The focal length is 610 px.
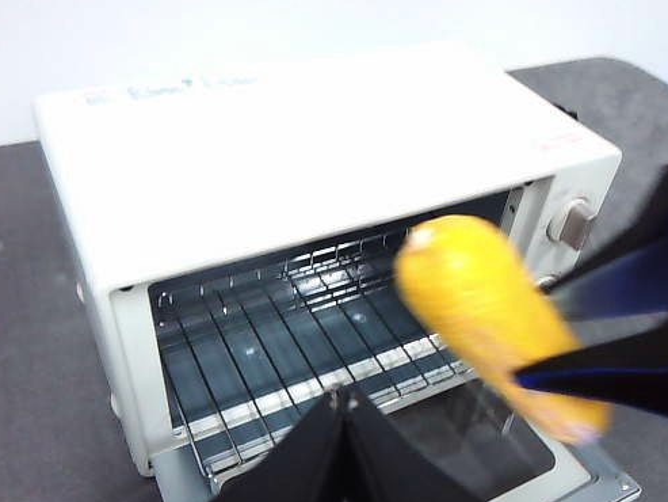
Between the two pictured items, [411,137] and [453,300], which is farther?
[411,137]

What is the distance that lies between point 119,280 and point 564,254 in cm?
33.0

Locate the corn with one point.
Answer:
(489,312)

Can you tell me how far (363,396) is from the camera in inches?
4.75

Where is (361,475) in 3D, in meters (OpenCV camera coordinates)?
(0.004, 0.035, 0.095)

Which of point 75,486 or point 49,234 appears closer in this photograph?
point 75,486

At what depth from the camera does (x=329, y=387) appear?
17.58 inches

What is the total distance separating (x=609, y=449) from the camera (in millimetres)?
478

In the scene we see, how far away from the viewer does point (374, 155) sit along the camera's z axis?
397mm

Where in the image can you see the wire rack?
[294, 341]

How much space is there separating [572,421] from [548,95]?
0.777 m

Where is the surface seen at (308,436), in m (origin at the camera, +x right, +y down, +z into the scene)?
(-0.004, 0.031, 0.102)

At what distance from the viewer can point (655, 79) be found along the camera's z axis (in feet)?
3.318

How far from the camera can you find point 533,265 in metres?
0.466

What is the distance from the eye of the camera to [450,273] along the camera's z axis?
0.248 m

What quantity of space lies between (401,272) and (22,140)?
0.645 m

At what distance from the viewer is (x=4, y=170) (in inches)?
27.91

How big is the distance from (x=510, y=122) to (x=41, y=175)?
20.73 inches

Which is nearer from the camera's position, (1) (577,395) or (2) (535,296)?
(1) (577,395)
